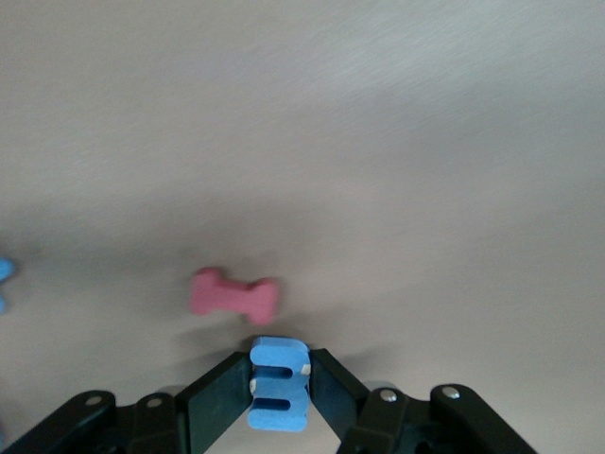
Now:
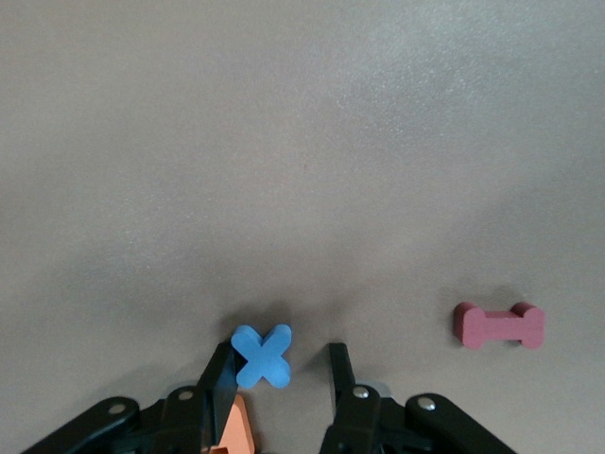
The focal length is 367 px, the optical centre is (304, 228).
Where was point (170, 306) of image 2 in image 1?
out of view
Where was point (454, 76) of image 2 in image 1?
[225, 23]
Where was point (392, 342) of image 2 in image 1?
[126, 295]
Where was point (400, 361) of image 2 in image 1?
[132, 316]
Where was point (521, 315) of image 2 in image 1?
[253, 289]
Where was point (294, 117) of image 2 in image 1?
[39, 24]
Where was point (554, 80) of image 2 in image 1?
[328, 55]
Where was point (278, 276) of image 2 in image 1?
[5, 201]
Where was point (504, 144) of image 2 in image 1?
[268, 110]
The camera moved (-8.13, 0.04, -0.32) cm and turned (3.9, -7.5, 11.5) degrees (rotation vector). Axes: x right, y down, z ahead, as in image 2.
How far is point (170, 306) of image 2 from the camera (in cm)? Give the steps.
Match in image 1: out of view, so can't triangulate
Estimated depth ≈ 15.5 cm
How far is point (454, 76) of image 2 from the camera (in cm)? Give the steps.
Match in image 1: (225, 23)
Lens distortion: small
Corrected for the turn = (225, 23) rotated by (-3.9, 7.5, -11.5) degrees = (241, 73)
Parallax in x = 241 − 454 = -213 px
Pixels from centre = 241 − 304 = -63 px
Depth = (focal length × move right − pixels from centre × move ahead) ÷ parallax = (367 × (-8.13) − (-63) × (-0.32)) ÷ (-213) = (-2983.71 − 20.16) ÷ (-213) = -3003.87 ÷ (-213) = 14.1 cm
